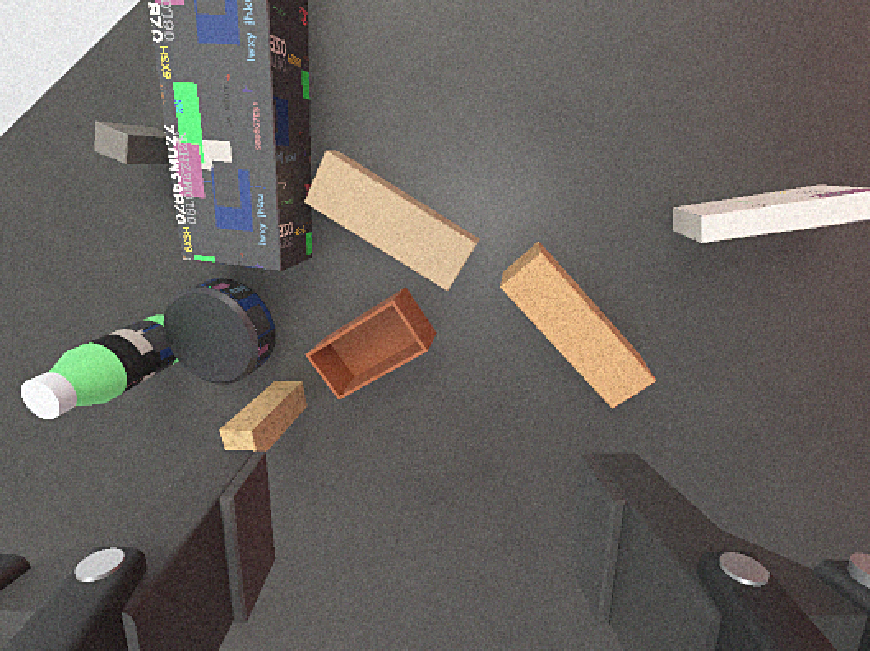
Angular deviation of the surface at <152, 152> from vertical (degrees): 0°
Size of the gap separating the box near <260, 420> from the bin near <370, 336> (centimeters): 4.5 centimetres
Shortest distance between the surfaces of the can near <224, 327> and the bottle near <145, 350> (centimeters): 0.9 centimetres
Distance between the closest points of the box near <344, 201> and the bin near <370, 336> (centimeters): 2.2 centimetres
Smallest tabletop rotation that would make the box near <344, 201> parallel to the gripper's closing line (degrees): 29°
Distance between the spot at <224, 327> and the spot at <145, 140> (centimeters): 14.0 centimetres
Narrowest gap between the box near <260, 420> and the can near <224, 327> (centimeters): 1.9 centimetres
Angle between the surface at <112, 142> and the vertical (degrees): 90°
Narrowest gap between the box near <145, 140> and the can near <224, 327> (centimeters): 9.0 centimetres
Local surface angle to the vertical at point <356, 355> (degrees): 90°
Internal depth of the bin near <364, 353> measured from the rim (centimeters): 3.5 centimetres
